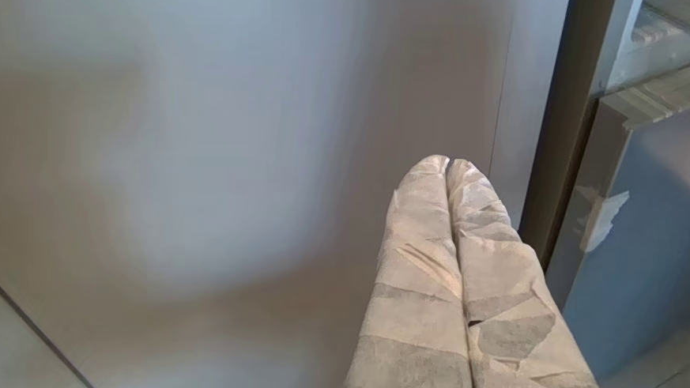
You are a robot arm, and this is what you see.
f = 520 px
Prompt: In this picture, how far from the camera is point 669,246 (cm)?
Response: 77.7

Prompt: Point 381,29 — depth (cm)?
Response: 42.5

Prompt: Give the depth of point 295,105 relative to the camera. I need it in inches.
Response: 17.4

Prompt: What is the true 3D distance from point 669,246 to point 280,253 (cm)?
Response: 62.0

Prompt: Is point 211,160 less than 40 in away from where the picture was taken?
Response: yes

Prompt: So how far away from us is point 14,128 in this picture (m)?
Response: 0.371

